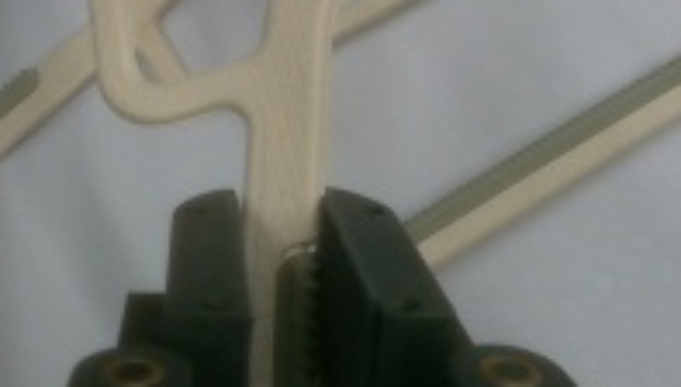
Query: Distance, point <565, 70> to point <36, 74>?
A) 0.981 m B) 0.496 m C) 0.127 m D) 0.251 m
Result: C)
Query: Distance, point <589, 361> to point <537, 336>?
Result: 0.013 m
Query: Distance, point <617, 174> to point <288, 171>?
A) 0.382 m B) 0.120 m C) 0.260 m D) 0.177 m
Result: B)
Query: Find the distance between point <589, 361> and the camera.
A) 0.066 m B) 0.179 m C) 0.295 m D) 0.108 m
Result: B)
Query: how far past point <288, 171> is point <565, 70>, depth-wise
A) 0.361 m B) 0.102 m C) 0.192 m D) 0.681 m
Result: B)
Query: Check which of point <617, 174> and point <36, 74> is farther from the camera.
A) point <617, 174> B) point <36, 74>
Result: A)
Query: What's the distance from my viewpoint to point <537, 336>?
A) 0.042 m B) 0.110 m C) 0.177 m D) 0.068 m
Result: C)
